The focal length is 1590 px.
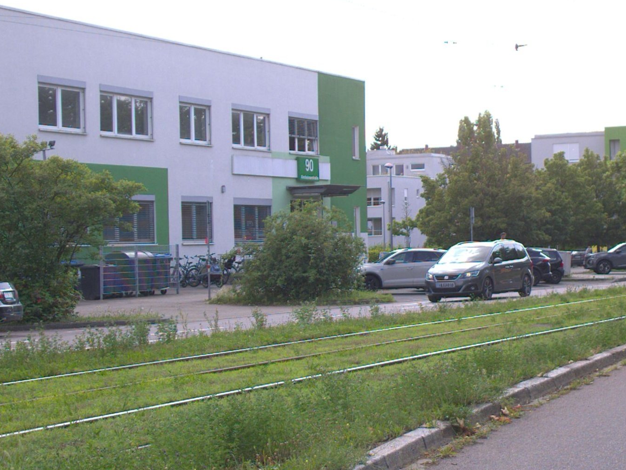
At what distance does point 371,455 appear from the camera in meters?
9.46

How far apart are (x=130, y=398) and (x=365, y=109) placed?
5953 centimetres

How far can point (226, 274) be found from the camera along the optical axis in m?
56.3

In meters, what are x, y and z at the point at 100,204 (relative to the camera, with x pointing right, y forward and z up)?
(-4.74, 35.53, 0.67)

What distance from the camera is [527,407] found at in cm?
1343

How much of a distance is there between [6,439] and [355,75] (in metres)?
62.1

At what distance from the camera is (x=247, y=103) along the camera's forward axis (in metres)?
64.5

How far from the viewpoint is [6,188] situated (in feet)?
114

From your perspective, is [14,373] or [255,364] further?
[255,364]

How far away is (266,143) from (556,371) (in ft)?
167

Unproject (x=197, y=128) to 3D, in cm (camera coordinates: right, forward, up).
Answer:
(-462, 6397, 426)

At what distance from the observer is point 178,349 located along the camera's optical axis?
22.2m

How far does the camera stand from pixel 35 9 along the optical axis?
52.0m

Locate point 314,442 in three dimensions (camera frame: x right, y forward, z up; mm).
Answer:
(7, 9781, -1269)

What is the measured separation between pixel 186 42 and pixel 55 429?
159 ft

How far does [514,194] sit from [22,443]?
68731mm

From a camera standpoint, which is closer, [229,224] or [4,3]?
[4,3]

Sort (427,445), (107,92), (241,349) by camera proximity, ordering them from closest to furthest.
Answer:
1. (427,445)
2. (241,349)
3. (107,92)

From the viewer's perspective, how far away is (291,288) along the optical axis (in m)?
46.3

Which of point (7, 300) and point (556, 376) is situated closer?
point (556, 376)

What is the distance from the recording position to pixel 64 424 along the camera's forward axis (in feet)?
44.3

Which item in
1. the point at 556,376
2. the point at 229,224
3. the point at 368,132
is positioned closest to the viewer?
the point at 556,376

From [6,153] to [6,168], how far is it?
0.37 meters
